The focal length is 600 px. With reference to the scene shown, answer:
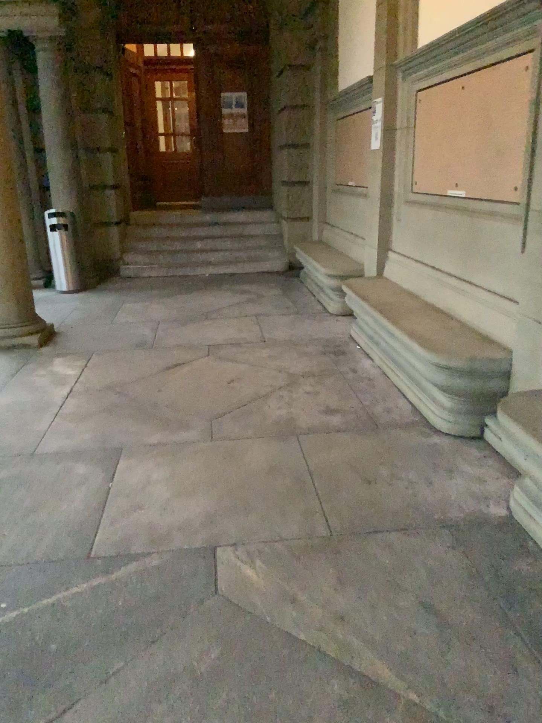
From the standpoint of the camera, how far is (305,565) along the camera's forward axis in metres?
2.32

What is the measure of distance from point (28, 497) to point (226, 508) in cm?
96

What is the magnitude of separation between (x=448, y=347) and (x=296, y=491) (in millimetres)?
1247

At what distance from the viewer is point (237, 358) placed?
4785mm

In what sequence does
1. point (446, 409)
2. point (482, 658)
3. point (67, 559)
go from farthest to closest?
point (446, 409) > point (67, 559) > point (482, 658)

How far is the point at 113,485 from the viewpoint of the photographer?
9.62ft

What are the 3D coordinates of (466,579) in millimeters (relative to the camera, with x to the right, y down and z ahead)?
(721, 829, 2209)

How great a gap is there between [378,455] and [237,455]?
753mm

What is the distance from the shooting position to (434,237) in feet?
14.5

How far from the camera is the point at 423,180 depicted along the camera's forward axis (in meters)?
4.60

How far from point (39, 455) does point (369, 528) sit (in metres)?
1.86

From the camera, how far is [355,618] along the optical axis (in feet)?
6.68

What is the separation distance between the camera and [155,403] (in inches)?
155

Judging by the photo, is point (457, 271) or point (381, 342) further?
point (381, 342)

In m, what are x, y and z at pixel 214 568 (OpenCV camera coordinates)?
(-0.21, 0.83, 2.32)

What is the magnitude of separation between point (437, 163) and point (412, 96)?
0.82m

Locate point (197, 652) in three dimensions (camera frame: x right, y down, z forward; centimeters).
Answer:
(-23, 95, 191)

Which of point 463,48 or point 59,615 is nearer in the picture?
point 59,615

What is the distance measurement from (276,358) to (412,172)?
6.11 feet

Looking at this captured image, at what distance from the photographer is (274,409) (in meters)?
3.81

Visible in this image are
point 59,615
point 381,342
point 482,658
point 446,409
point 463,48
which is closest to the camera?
point 482,658

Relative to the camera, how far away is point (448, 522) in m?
2.55
